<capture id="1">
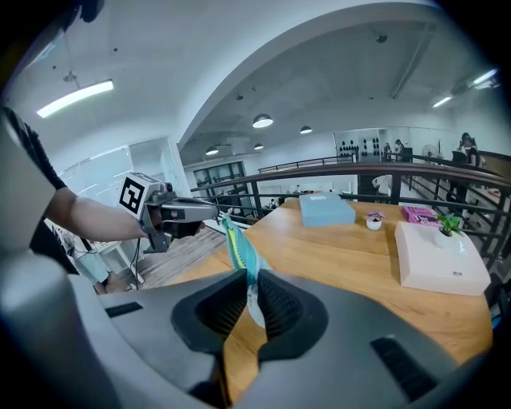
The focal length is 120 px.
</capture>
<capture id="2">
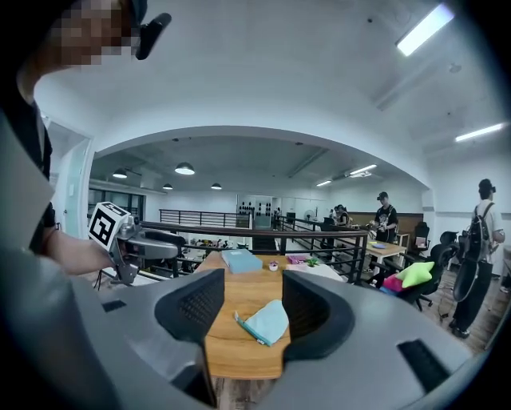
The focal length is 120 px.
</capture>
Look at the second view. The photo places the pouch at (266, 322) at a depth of 0.36 m.
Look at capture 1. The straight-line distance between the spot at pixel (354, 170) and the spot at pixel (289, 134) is 6.13 m.
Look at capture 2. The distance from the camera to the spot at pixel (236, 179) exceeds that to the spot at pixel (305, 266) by 5.32 m.
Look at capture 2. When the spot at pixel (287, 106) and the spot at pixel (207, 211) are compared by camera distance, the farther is the spot at pixel (207, 211).
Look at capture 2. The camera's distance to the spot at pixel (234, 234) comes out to 1.25 m.
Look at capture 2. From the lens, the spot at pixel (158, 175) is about 4.48 m away.
